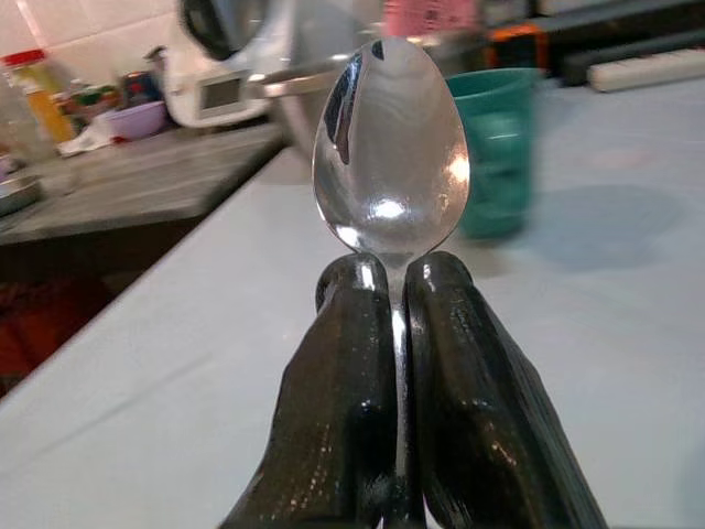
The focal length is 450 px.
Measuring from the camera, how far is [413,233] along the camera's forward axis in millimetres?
115

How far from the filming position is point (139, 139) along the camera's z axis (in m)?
1.047

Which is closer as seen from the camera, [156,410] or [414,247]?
[414,247]

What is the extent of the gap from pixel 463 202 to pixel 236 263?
0.249m

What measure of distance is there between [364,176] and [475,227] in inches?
6.29

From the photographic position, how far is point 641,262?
0.734ft

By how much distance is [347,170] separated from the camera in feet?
0.395

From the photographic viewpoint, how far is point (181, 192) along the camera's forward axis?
0.543 meters

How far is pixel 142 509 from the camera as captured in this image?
0.547ft

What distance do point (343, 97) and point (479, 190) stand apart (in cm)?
13.7

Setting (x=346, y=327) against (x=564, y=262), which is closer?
(x=346, y=327)

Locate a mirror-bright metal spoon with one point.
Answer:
(390,154)

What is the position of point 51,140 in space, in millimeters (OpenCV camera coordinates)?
(-798, -312, 1176)

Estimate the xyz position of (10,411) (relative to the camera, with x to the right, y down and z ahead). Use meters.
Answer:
(-0.185, 0.083, 0.240)

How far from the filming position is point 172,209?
0.502m

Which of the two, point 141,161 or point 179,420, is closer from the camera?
point 179,420

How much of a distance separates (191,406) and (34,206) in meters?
0.685

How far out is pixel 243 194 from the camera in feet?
1.595
